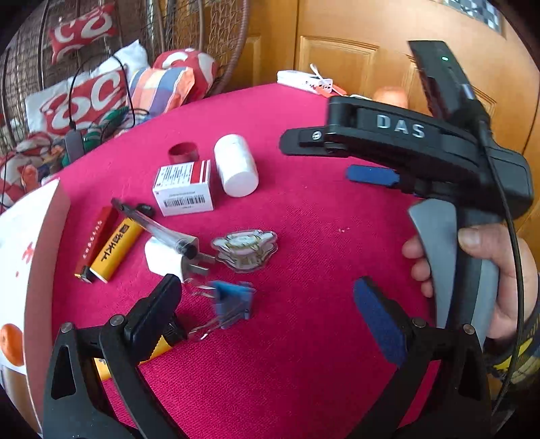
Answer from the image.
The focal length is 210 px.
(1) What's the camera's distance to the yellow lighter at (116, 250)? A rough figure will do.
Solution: Close to 13 cm.
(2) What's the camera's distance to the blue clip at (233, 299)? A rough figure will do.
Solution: Close to 11 cm.
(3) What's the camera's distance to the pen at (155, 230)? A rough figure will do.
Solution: Close to 12 cm.
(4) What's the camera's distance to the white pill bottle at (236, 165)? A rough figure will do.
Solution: Close to 17 cm.
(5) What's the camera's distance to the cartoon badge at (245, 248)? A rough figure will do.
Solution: Close to 13 cm.
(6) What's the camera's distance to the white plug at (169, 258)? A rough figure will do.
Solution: Close to 12 cm.
